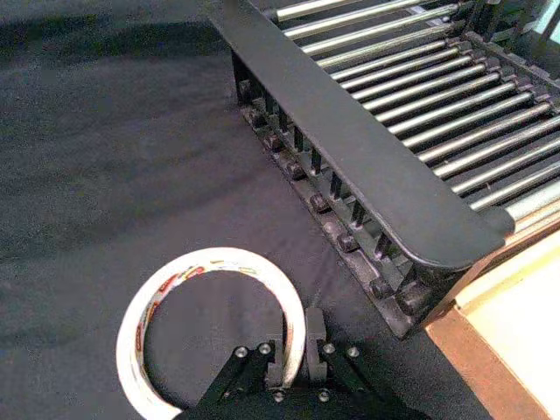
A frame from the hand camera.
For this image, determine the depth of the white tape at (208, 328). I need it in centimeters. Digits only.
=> 17.6
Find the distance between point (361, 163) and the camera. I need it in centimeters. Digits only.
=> 12.3
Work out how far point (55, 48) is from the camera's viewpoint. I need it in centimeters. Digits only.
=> 36.5
